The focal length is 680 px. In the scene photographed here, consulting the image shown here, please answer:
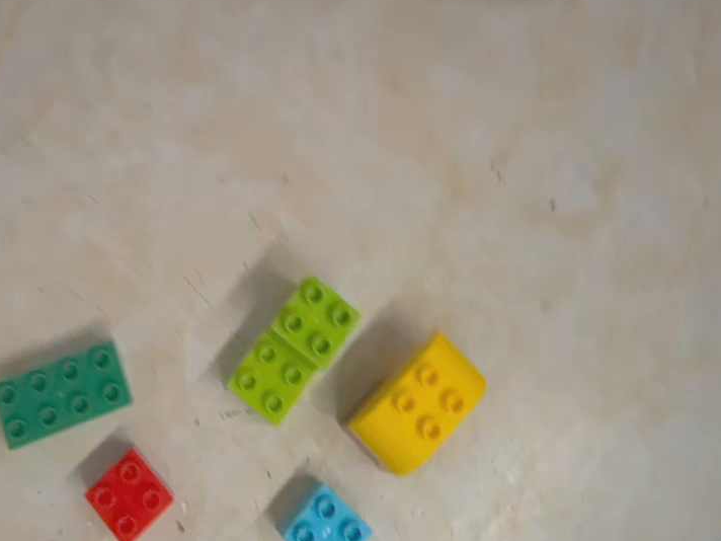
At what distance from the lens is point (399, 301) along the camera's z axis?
0.380 metres

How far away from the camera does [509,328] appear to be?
0.395 m

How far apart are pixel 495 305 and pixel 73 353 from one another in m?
0.223

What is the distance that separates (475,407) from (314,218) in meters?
0.117

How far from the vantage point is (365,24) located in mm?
394

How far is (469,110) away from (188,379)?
0.207 meters

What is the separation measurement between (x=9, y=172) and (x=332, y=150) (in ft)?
0.576

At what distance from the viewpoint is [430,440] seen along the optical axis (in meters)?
0.334

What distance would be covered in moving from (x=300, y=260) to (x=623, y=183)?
7.21 inches

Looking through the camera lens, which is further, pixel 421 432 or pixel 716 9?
pixel 716 9

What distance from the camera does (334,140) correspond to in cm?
38.0

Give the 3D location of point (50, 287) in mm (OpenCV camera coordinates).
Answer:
(-160, 9, 325)

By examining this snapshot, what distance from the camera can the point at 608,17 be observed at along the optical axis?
43.6cm

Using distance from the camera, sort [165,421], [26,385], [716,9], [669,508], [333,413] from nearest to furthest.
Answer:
[26,385] < [165,421] < [333,413] < [669,508] < [716,9]

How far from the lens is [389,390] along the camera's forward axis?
0.335 meters

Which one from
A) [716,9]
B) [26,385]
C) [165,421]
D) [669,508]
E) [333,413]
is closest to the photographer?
[26,385]

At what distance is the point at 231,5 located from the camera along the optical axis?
373mm

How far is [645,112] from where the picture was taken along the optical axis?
0.434 metres

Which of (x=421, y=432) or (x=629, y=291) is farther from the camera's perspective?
(x=629, y=291)

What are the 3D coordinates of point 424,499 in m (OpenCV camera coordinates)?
(0.028, 0.109, 0.370)

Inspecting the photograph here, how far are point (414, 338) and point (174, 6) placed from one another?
0.214 m

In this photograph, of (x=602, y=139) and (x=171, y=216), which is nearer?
(x=171, y=216)

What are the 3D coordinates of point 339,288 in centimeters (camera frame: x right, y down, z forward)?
(-1.4, 0.9, 37.1)
